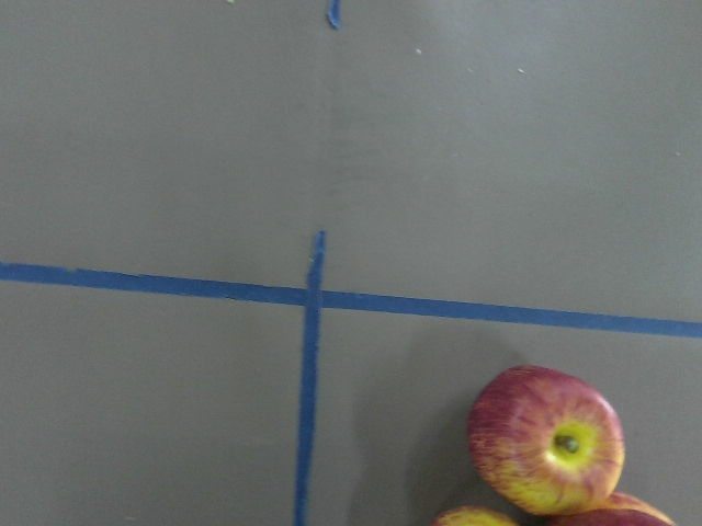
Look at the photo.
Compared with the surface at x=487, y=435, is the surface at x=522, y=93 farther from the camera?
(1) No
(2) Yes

(2) Yes

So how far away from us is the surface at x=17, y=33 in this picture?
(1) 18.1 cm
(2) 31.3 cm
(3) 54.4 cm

(2) 31.3 cm

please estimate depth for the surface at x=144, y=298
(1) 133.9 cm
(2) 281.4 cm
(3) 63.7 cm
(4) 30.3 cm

(4) 30.3 cm

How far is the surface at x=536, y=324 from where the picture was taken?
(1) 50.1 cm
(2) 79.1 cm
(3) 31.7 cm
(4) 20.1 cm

(3) 31.7 cm

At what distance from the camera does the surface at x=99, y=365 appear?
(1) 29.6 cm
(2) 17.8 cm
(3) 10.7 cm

(1) 29.6 cm

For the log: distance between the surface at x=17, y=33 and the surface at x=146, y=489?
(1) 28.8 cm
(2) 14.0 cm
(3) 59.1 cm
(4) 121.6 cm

(1) 28.8 cm

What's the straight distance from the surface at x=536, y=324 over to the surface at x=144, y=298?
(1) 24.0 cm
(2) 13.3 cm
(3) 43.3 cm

(1) 24.0 cm

